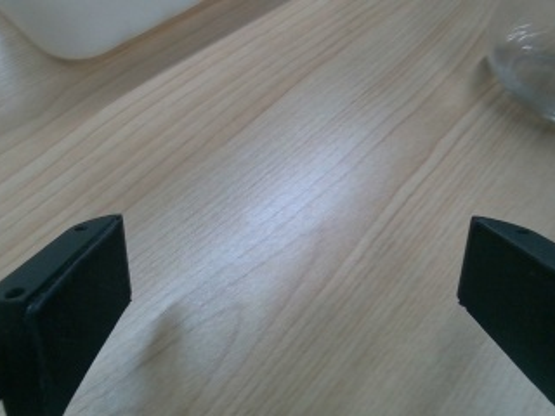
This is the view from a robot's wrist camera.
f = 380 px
pixel (248,151) distance to camera: 6.1 inches.
3D dist pixel (236,106) to pixel (248,151): 1.0 inches.
pixel (236,106) range from camera: 6.6 inches.
pixel (529,217) depth estimate: 5.8 inches.
farther target (pixel (176,240), pixel (302,148)): Pixel (302,148).
true distance pixel (176,240) to pixel (302,148): 2.5 inches.
